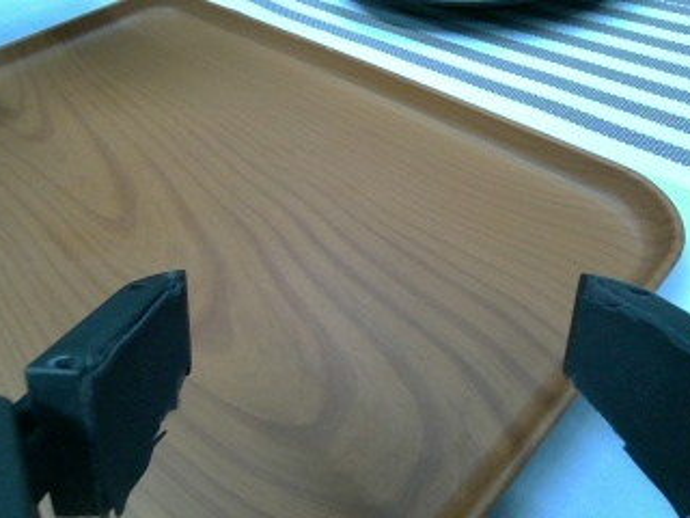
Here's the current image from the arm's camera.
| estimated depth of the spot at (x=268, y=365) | 14.6 centimeters |
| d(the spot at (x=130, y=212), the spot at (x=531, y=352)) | 16.6 centimeters |
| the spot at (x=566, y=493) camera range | 12.0 centimeters |
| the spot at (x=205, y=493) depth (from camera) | 12.3 centimeters |
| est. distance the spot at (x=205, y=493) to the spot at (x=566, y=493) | 9.3 centimeters |
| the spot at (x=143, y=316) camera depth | 7.5 centimeters |
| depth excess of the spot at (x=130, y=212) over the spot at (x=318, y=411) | 6.3 centimeters |
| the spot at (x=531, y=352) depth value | 14.1 centimeters |
